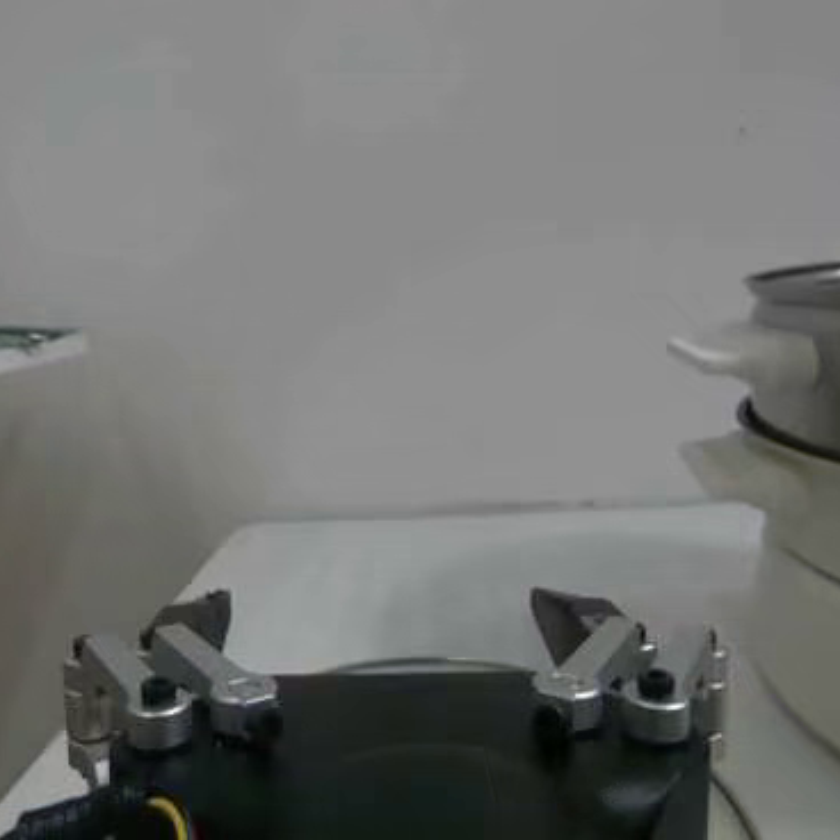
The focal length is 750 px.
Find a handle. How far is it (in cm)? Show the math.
Position in the image: (745, 350)
Endpoints: (675, 338), (818, 370)
Size in pixels = sqrt((818 - 675)^2 + (370 - 338)^2) = 147 px
Physical size ≈ 6.9 cm
Distance = focal length * physical size / size in pixels = 750 * 6.9 / 147 = 35.2 cm
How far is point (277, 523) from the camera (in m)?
0.747
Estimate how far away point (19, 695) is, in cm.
87.3
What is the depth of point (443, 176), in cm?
67.2
